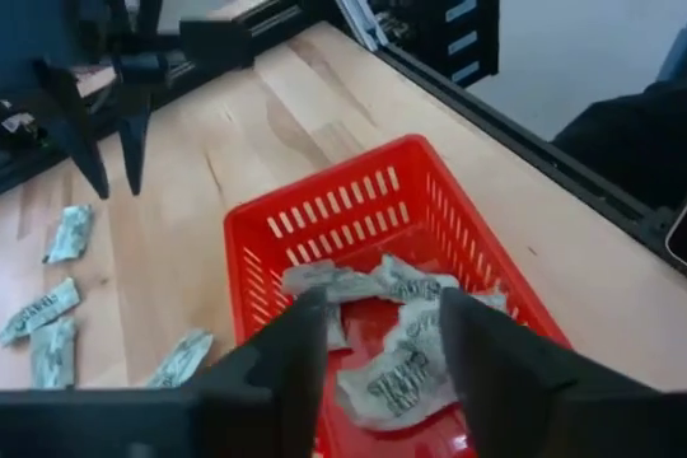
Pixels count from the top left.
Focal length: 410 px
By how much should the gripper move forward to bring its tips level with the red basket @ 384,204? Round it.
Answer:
13 cm
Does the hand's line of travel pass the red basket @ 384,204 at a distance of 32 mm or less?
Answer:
yes
